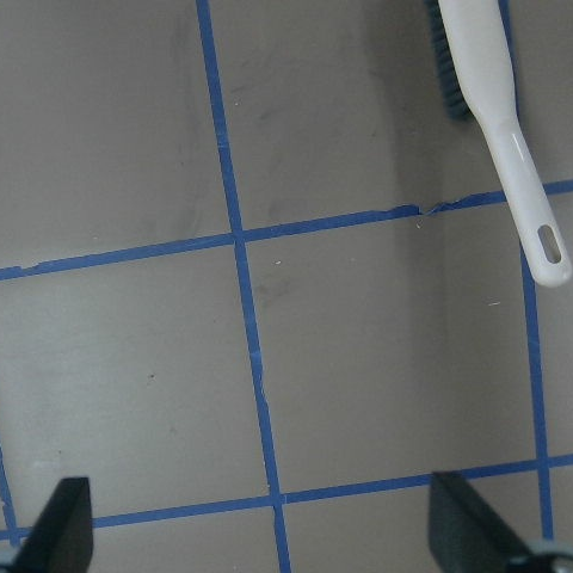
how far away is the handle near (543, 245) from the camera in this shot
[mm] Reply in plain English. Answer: That's 382 mm.
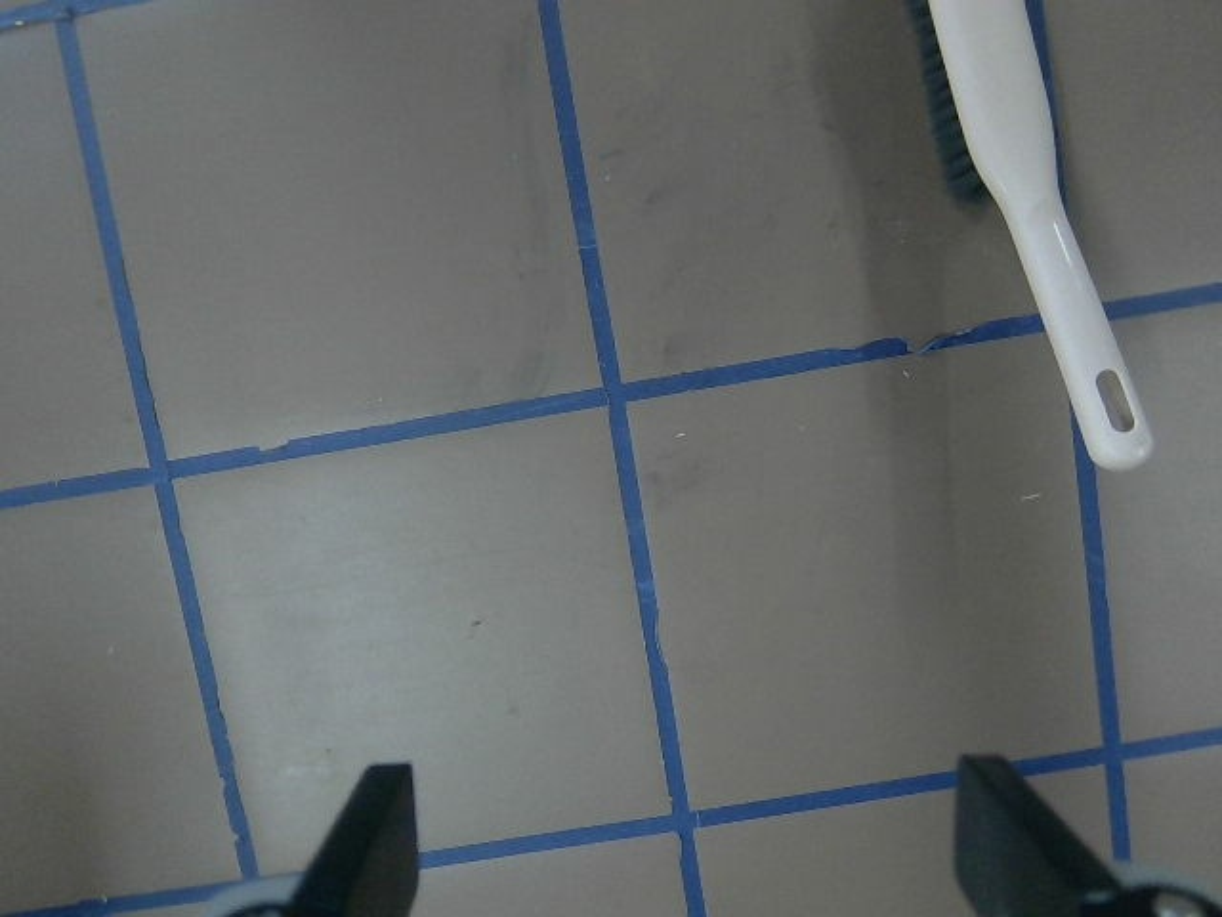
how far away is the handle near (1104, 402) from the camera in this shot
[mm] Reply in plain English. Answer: That's 376 mm.
